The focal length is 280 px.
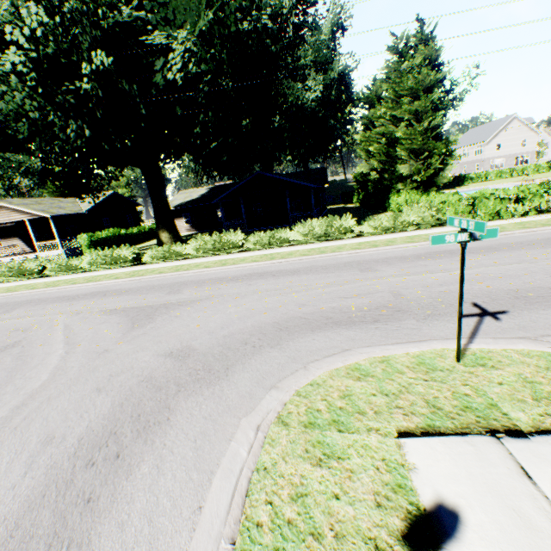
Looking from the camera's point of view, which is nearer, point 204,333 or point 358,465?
point 358,465

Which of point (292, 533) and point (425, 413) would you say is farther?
point (425, 413)

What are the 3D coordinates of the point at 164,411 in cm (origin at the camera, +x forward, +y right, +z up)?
(477, -193, -236)

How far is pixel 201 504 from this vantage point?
321 centimetres

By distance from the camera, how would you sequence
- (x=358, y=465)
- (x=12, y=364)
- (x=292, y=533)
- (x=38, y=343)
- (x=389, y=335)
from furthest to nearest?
(x=38, y=343)
(x=12, y=364)
(x=389, y=335)
(x=358, y=465)
(x=292, y=533)

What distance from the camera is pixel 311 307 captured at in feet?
26.5

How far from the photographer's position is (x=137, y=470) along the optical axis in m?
3.76

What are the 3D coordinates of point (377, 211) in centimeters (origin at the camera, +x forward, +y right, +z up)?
(3048, 1129, 710)

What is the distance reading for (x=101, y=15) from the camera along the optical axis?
14031 mm

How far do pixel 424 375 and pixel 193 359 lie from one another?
4.68 meters

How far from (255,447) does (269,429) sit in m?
0.34

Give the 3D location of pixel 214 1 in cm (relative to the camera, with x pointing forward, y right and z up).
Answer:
(1154, -254, 1148)

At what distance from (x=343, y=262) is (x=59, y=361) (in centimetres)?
1055

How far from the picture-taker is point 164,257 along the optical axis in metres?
18.2

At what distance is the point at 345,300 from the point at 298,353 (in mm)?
3046

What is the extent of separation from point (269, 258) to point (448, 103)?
4878 cm

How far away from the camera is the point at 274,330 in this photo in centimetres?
708

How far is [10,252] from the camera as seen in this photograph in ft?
110

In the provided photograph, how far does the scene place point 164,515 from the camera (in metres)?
3.16

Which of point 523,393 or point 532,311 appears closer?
point 523,393

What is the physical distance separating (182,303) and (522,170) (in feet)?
225

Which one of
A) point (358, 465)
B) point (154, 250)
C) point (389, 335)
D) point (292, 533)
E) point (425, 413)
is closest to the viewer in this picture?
point (292, 533)

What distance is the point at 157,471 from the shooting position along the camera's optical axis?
12.1 feet
